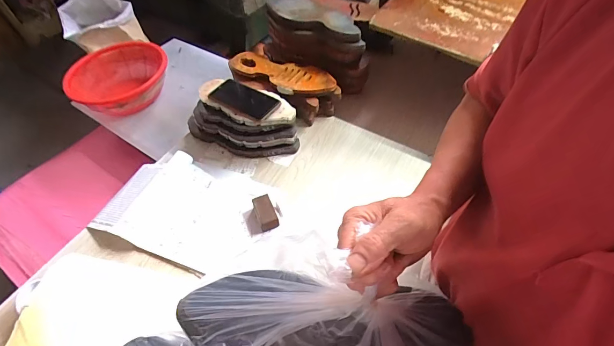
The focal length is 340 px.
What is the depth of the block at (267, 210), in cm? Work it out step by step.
Opposite edges: (258, 196), (272, 229)
Physical size ~ 7.3 cm
Apparent size = sqrt((272 - 258)**2 + (229 - 196)**2) = 36 px
Distance from the camera = focal length * physical size / apparent size = 340 * 7.3 / 36 = 68.9 cm
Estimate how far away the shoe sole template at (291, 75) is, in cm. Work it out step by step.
Opposite edges: (228, 63), (340, 90)
Physical size ~ 29.0 cm
Apparent size = sqrt((340 - 228)**2 + (90 - 63)**2) = 115 px
Distance from the camera = focal length * physical size / apparent size = 340 * 29.0 / 115 = 85.7 cm
